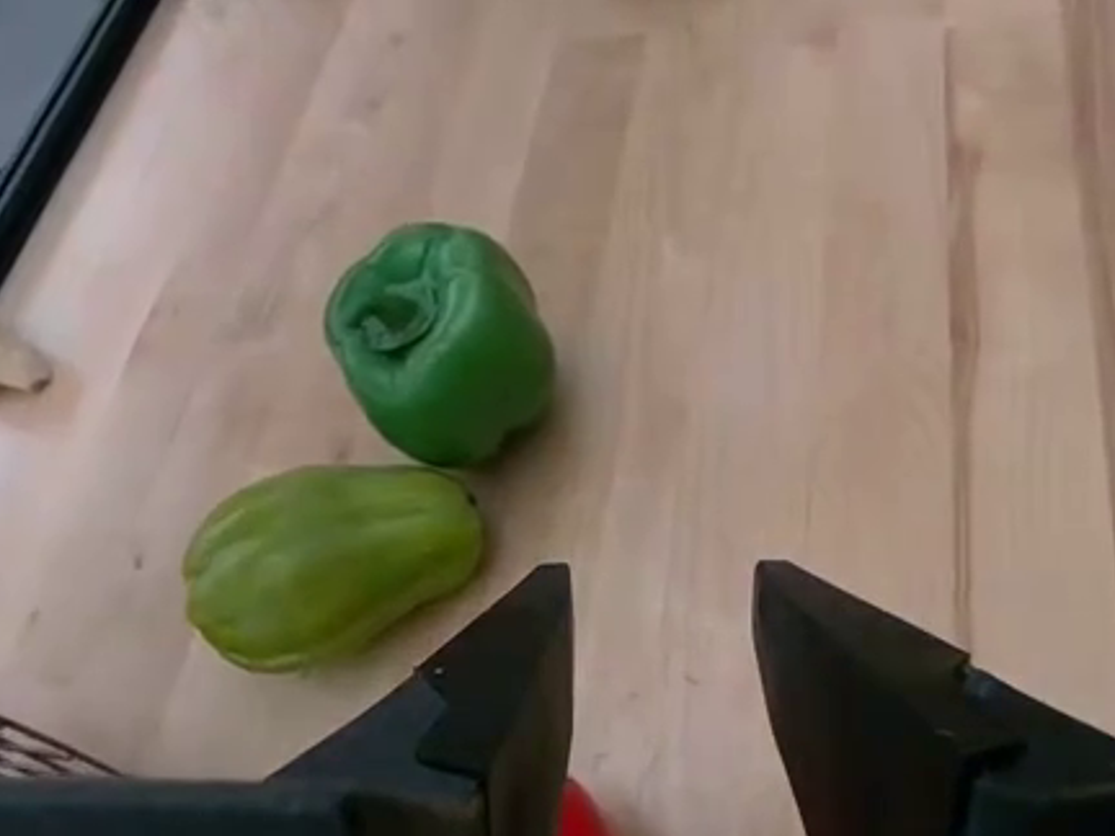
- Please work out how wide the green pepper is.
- 6.8 centimetres
